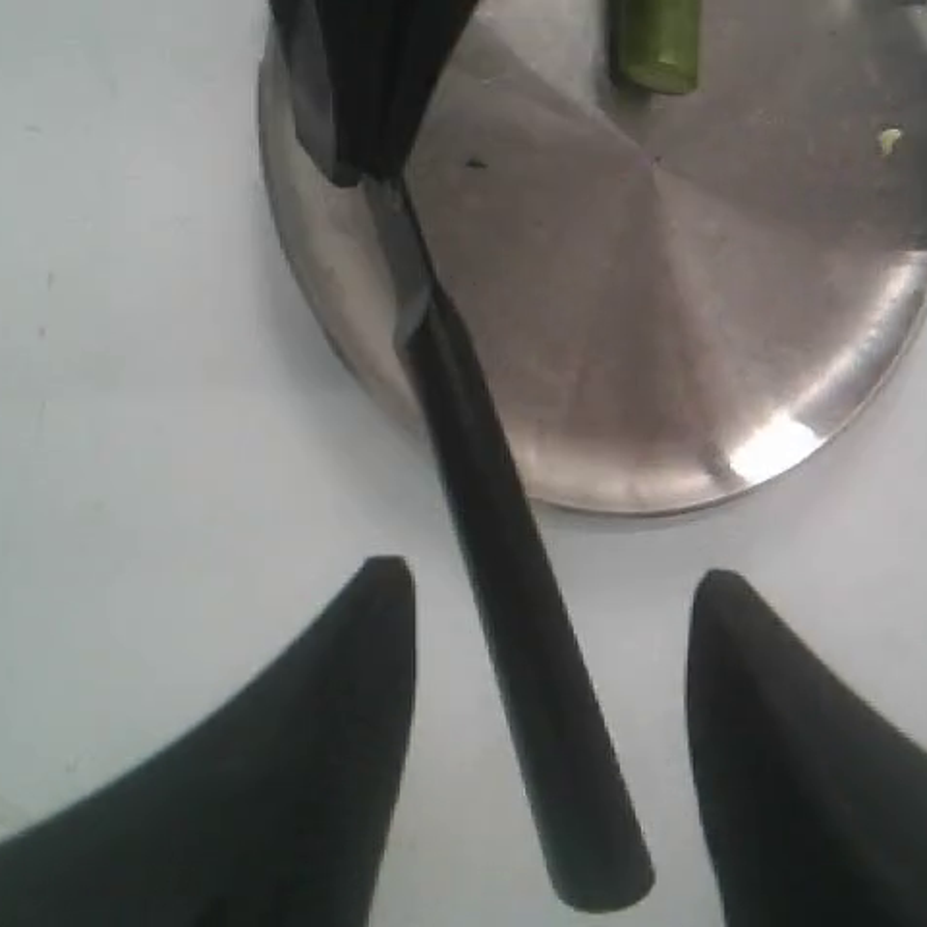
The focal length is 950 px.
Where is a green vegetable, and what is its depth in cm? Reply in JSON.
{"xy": [653, 41], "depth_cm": 30.7}
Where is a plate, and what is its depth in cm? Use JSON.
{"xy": [688, 252], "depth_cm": 33.6}
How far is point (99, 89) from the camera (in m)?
0.288
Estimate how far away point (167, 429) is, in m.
0.300
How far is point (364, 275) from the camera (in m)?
0.310
